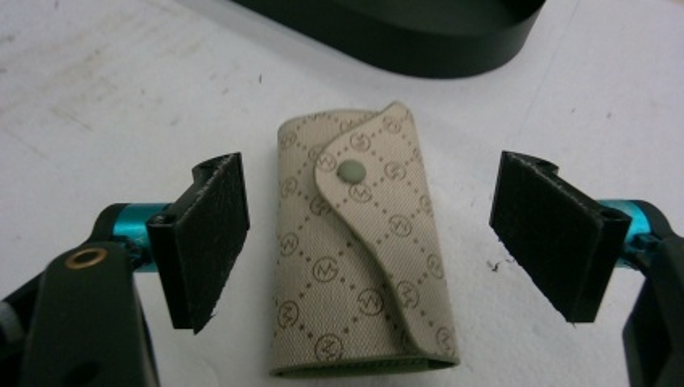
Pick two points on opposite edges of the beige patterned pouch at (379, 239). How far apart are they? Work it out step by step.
Actual span ≈ 5.6 cm
Edges: (280, 252), (435, 233)
Span in pixels = sqrt((435 - 280)^2 + (252 - 233)^2) = 156 px
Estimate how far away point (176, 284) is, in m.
0.072
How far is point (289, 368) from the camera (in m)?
0.106
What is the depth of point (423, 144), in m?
0.180
